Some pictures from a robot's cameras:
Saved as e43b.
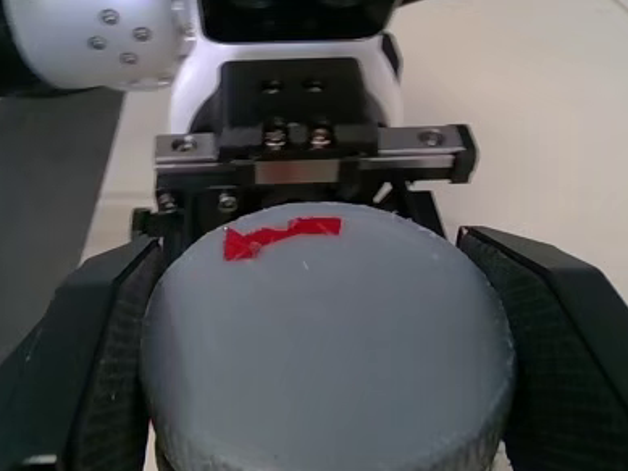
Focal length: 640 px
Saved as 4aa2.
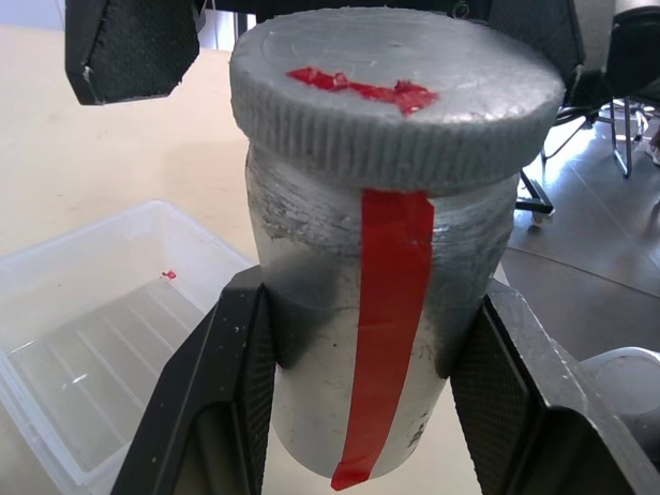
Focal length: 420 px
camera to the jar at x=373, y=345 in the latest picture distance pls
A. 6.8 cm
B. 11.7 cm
A.

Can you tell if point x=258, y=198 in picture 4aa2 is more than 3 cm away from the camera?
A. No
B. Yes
B.

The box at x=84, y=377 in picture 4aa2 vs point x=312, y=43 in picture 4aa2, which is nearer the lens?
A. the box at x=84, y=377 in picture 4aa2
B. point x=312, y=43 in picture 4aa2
B.

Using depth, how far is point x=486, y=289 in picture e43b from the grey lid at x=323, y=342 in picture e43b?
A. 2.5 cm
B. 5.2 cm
A.

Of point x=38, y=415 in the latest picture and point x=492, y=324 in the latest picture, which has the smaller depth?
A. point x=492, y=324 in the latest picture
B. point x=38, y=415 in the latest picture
A.

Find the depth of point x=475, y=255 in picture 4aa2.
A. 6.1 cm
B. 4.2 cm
A.

